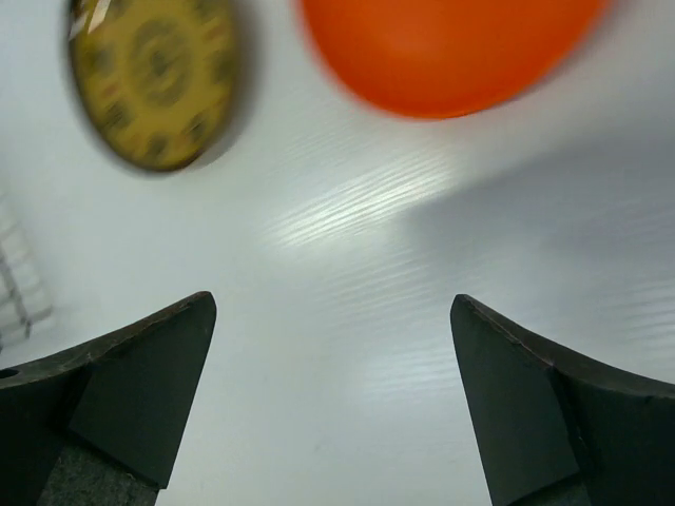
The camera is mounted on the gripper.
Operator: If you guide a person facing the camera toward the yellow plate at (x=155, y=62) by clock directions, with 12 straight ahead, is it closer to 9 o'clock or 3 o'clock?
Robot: 3 o'clock
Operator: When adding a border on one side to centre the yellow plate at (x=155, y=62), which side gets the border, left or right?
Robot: left
